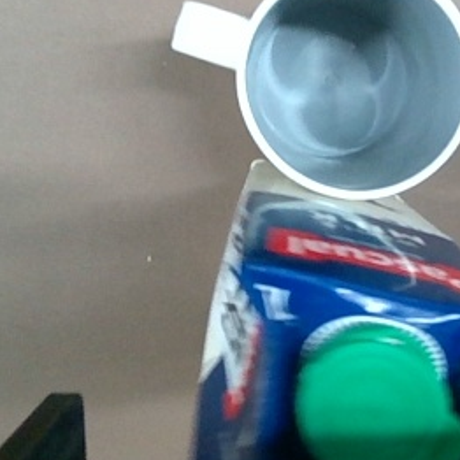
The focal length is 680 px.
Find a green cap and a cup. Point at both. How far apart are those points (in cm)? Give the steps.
Green cap: pixel (376, 409), depth ≈ 13.4 cm
Cup: pixel (359, 78), depth ≈ 32.8 cm
Gap in the image plane ≈ 9.4 cm
Depth gap = 32.8 − 13.4 = 19.4 cm
Distance = √(gap in the image plane² + depth gap²) = √(9.4² + 19.4²) = 21.6 cm
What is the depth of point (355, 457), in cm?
13.4
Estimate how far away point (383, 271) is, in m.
0.15
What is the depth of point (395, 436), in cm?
13.5
